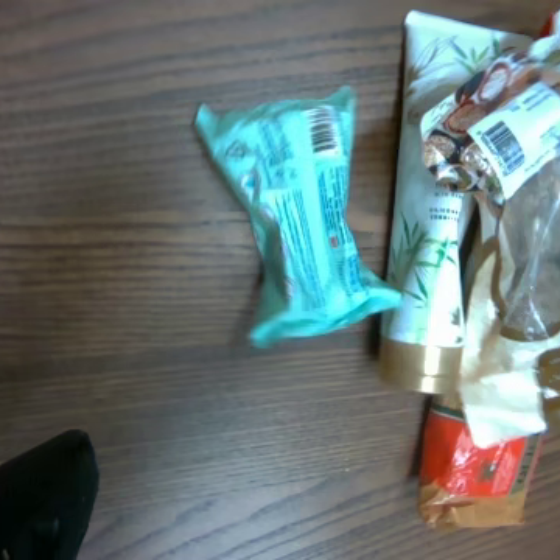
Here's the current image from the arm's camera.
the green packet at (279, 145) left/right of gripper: Left.
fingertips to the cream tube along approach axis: 24.1 cm.
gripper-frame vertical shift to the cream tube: Up by 6.6 cm.
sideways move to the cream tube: Right by 5.6 cm.
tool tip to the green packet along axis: 18.5 cm.
